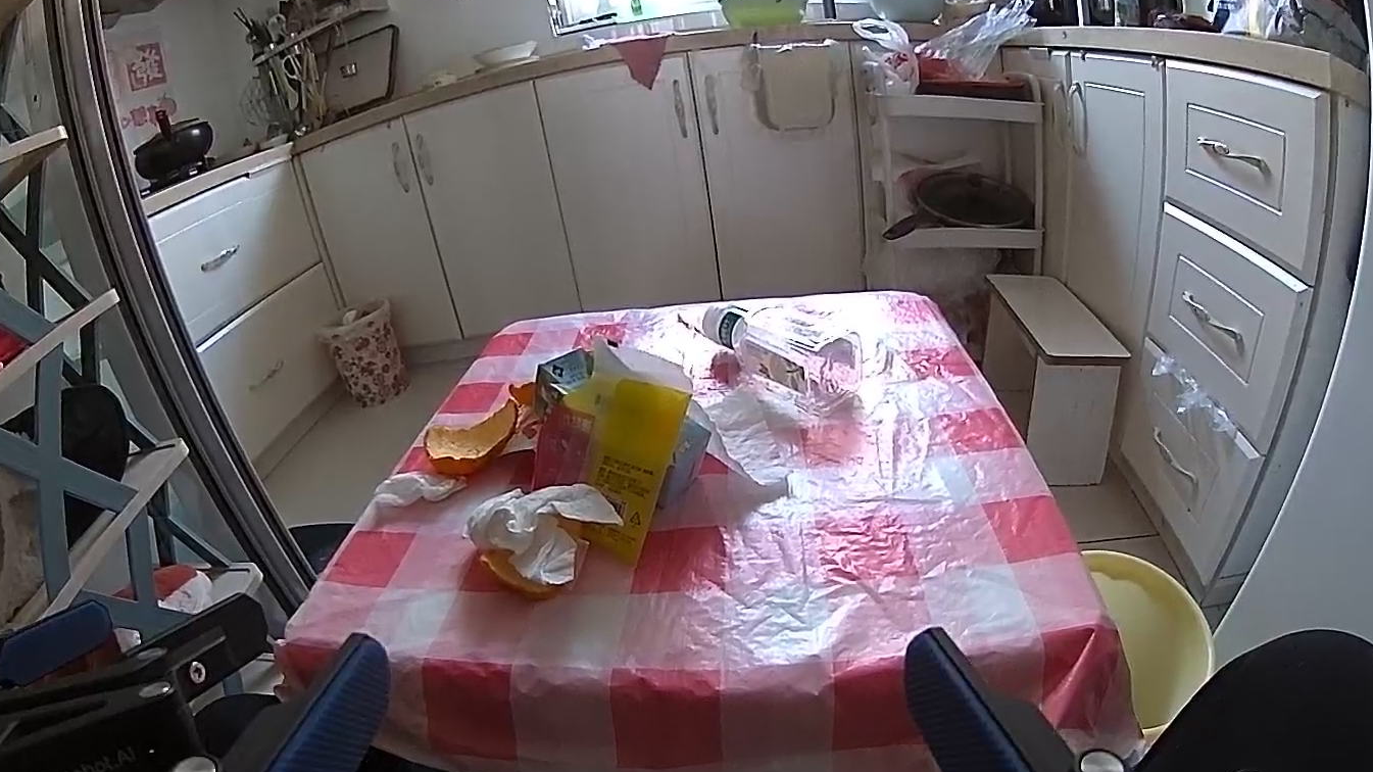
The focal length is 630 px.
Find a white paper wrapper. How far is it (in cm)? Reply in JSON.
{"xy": [523, 524], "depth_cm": 35.9}
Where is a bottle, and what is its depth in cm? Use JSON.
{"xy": [800, 353], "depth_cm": 47.0}
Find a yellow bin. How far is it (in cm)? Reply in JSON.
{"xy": [1158, 617], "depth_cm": 45.5}
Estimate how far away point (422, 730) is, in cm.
32.2
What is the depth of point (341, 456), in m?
1.449
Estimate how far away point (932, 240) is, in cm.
111.7
